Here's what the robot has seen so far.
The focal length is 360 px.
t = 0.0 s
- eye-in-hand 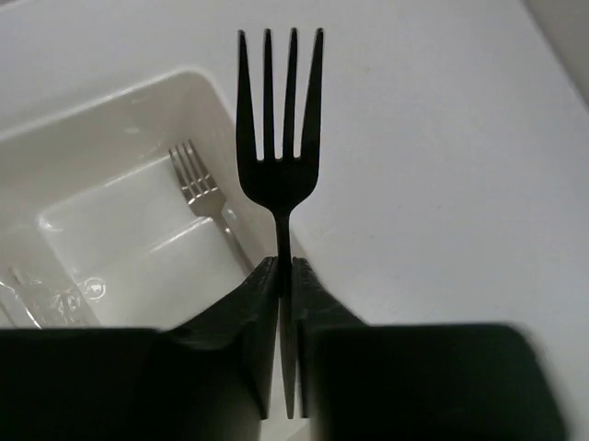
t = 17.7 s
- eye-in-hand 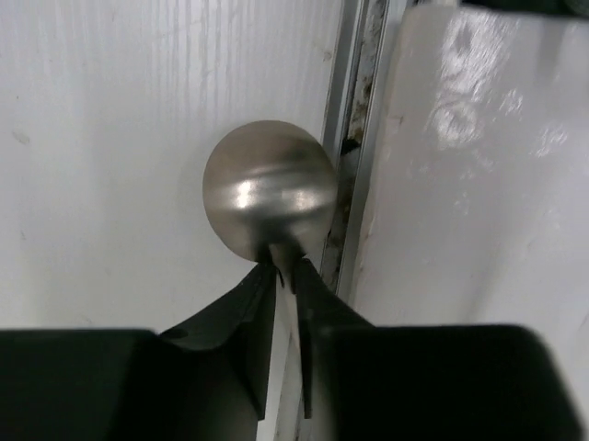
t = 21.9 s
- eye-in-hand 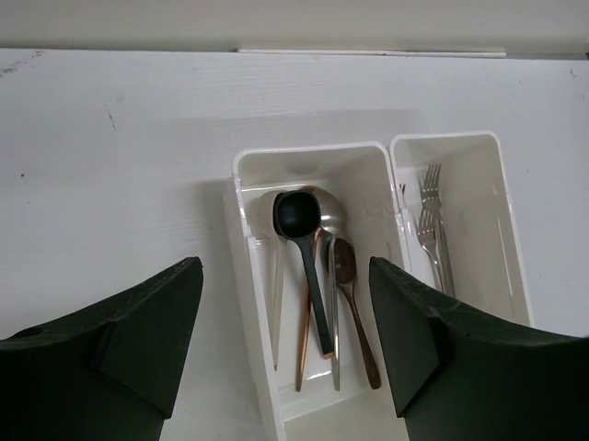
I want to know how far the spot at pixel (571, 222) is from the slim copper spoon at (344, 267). 0.418 m
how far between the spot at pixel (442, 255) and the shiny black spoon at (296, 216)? 0.208 m
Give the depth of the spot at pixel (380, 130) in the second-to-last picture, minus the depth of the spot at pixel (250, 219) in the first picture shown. -0.146 m
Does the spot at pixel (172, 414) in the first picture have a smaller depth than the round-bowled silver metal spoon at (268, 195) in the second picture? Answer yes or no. yes
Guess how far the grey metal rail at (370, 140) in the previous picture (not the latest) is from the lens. 0.132 m
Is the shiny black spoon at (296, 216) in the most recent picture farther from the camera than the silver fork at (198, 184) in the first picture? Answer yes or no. yes
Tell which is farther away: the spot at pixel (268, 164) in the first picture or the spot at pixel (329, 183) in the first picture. the spot at pixel (329, 183) in the first picture
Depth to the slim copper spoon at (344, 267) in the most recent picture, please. 0.374 m
